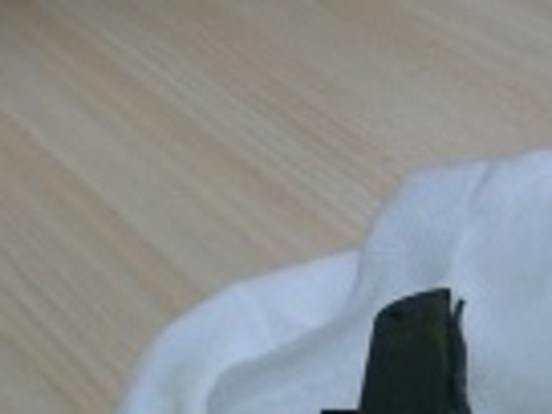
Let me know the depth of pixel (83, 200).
206 mm.

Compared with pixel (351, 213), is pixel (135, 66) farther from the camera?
Yes.

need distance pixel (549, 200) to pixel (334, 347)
45 mm.

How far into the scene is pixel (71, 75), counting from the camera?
236 mm.

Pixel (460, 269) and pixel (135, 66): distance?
125 mm.

